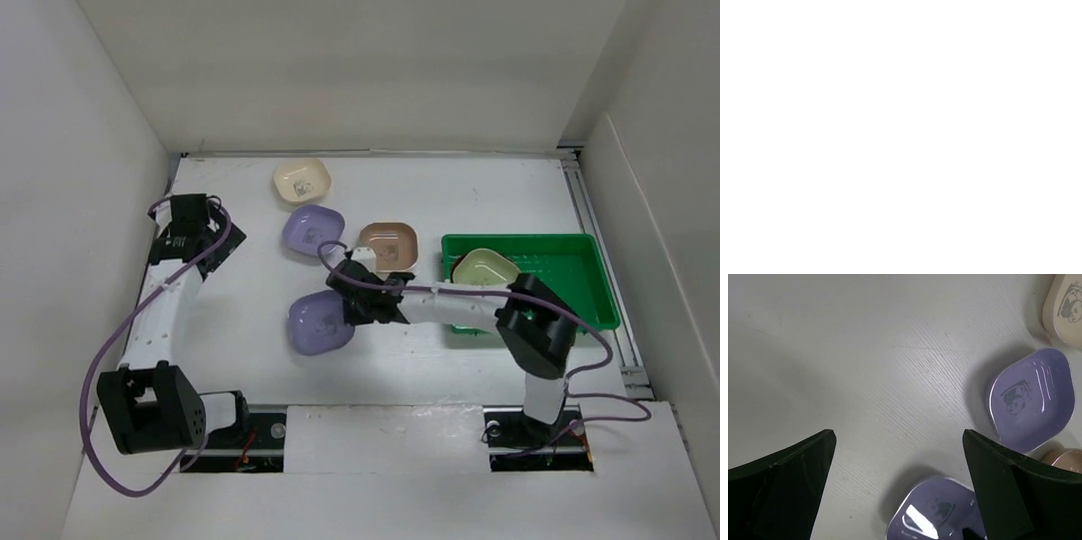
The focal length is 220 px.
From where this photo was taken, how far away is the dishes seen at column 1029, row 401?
13.7 in.
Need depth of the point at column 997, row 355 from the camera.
12.4 in.
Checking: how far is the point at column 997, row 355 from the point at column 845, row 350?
8.4 in.
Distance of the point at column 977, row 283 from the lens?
11.1 in.
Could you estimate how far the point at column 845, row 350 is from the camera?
10.1 in.
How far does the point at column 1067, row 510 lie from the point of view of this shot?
2.2 in.
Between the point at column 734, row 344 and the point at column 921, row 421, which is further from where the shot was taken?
The point at column 921, row 421.
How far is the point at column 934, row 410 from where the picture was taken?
12.1 in.
